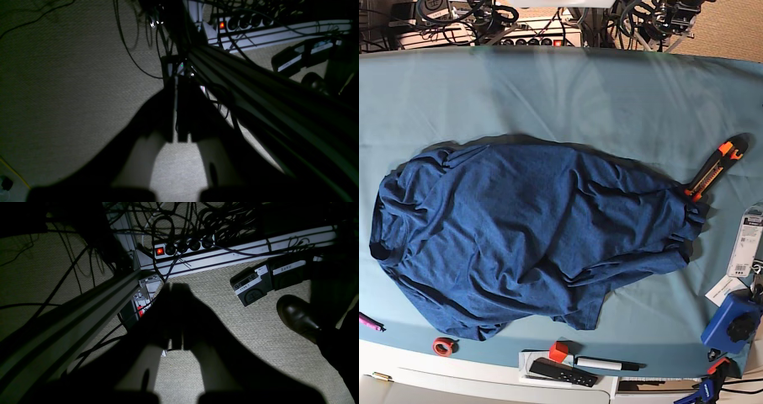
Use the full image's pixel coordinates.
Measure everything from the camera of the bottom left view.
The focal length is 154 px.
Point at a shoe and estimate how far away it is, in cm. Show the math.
Position in the image: (297, 316)
Opposite edges: (292, 330), (308, 303)
Apparent size = sqrt((308 - 292)^2 + (330 - 303)^2) = 31 px
Actual size: about 12.9 cm
Depth = focal length * actual size / apparent size = 154 * 12.9 / 31 = 64.1 cm
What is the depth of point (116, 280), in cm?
39.4
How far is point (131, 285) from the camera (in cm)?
46.2
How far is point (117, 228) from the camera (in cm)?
53.2
